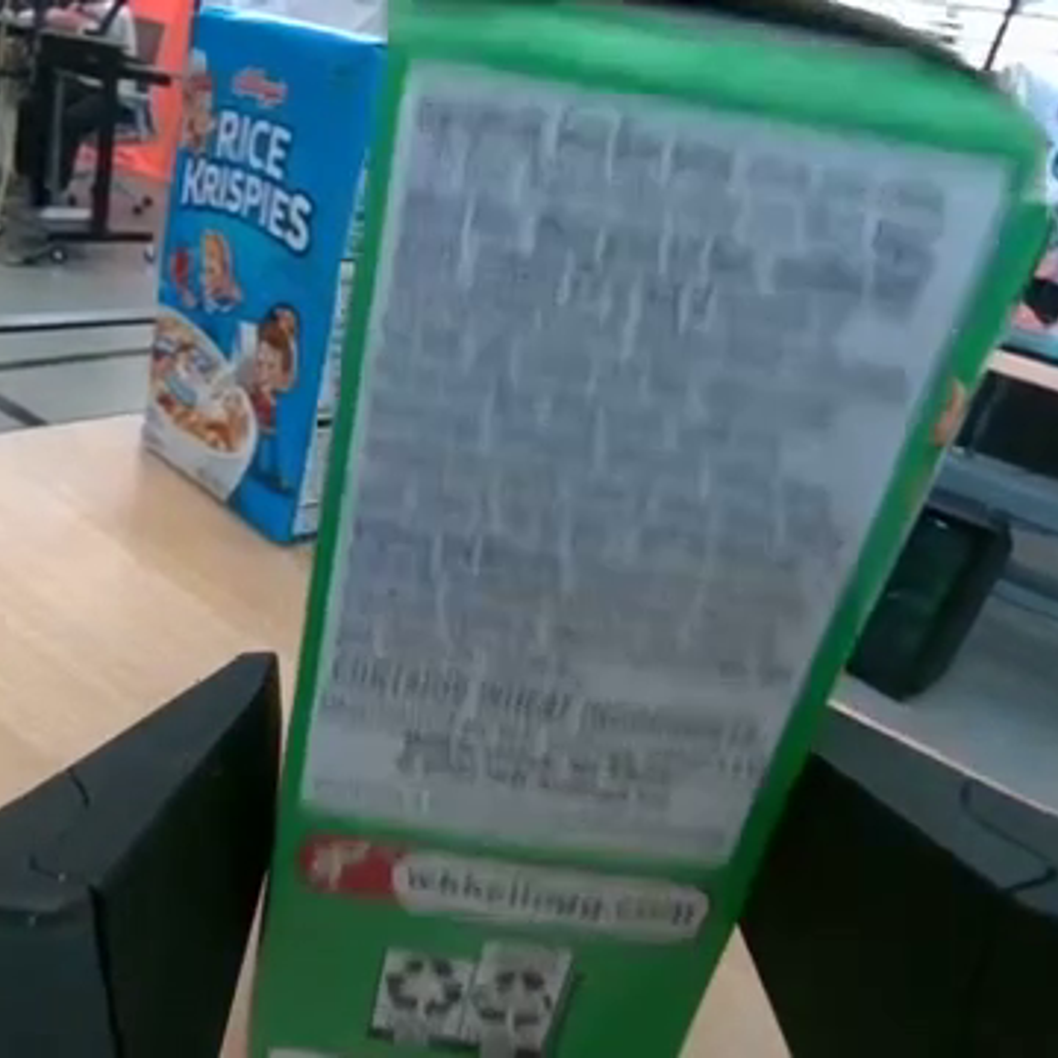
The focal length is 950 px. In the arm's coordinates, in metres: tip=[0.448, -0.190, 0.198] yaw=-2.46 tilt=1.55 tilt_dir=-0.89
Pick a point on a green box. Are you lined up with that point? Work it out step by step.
Green box: pixel (703, 216)
Going straight down, the gripper lands at: (405, 1050)
Error right in the image ≈ 0.000 m
Error up in the image ≈ -0.031 m (measured in the arm's xy plane; from this camera angle, the point appears above the landing spot)
Image right, in the arm's axes = (cos(yaw), sin(yaw)) = (cos(-2.46), sin(-2.46)) = (-0.777, -0.630)
Image up, in the arm's axes = (-sin(yaw), cos(yaw)) = (0.630, -0.777)
Move = error right * image right + error up * image up = 0.000 * (-0.777, -0.630) + (-0.031) * (0.630, -0.777) = (-0.020, 0.024) m
New position = tip + move = (0.448, -0.190) + (-0.020, 0.024) = (0.428, -0.166) m
Distance to move = sqrt((-0.020)^2 + 0.024^2) = 0.031 m
Lined up (within 0.02 m)? 0.031 >= 0.02, so no
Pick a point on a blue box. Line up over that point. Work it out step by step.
Blue box: pixel (280, 74)
Going straight down, the gripper lands at: (405, 1050)
Error right in the image ≈ -0.051 m
Error up in the image ≈ 0.152 m
Image right, in the arm's axes = (cos(yaw), sin(yaw)) = (cos(-2.46), sin(-2.46)) = (-0.777, -0.630)
Image up, in the arm's axes = (-sin(yaw), cos(yaw)) = (0.630, -0.777)
Move = error right * image right + error up * image up = -0.051 * (-0.777, -0.630) + 0.152 * (0.630, -0.777) = (0.135, -0.086) m
New position = tip + move = (0.448, -0.190) + (0.135, -0.086) = (0.583, -0.276) m
Distance to move = sqrt(0.135^2 + (-0.086)^2) = 0.160 m
Lined up before the move (within 0.02 m)? 0.160 >= 0.02, so no
